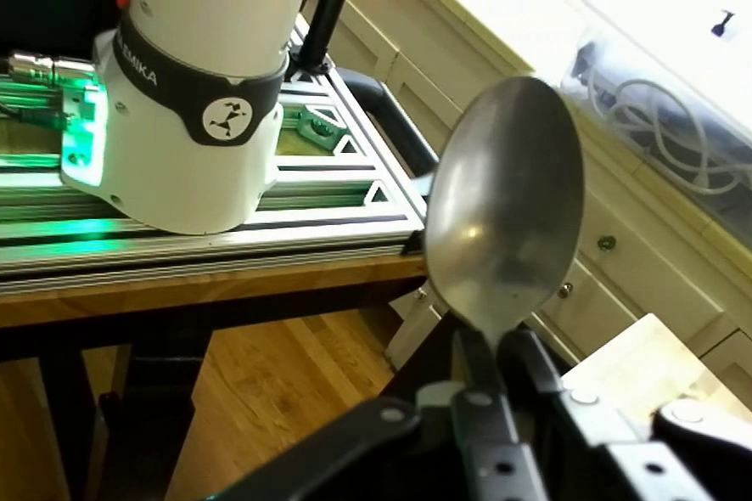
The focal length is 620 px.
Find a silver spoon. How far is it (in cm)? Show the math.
Location: (507, 196)
Opposite edges: (480, 331), (534, 78)
Size in the image = √((534 − 480)² + (331 − 78)²) = 259 px
Actual size ≈ 6.7 cm
Distance = focal length × actual size / size in the image = 620 × 6.7 / 259 = 16.0 cm
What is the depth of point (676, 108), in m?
0.99
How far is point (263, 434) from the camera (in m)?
1.48
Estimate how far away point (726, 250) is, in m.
1.03
